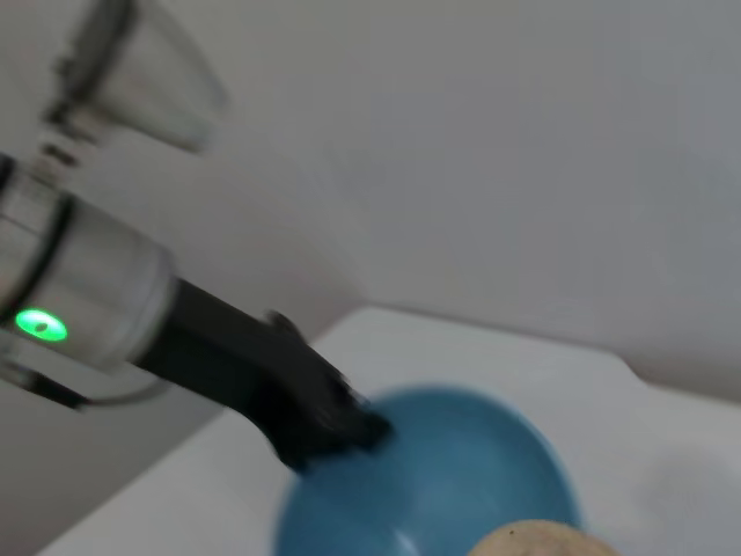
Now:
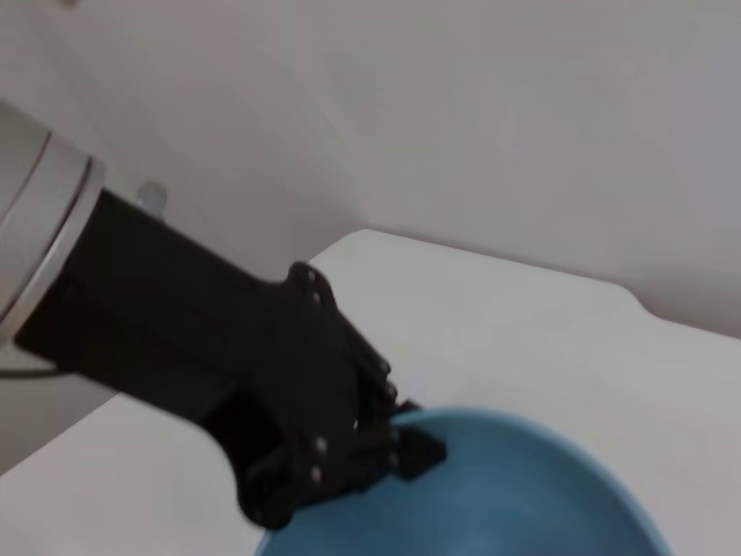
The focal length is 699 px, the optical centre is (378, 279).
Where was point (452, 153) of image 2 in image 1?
[445, 233]
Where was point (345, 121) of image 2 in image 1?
[345, 206]
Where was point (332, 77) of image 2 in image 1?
[332, 167]
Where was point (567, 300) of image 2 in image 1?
[560, 368]
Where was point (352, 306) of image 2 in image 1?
[356, 380]
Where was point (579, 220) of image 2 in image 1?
[566, 293]
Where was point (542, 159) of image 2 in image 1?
[527, 237]
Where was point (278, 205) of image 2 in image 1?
[283, 285]
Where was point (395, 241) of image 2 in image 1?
[396, 316]
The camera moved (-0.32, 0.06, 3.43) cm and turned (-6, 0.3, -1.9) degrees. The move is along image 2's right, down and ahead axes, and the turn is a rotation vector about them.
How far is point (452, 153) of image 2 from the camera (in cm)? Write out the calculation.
Match in image 1: (445, 233)
Lens distortion: small
Corrected for the turn = (445, 233) rotated by (6, -0.3, 1.9) degrees = (445, 161)
Shift in y = 161 - 153 = 8 px, too small to triangulate
Depth ≈ 60.3 cm
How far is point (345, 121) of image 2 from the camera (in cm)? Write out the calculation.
Match in image 1: (345, 206)
Lens distortion: small
Corrected for the turn = (345, 206) rotated by (6, -0.3, 1.9) degrees = (344, 130)
Shift in y = 130 - 121 = 9 px, too small to triangulate
Depth ≈ 69.9 cm
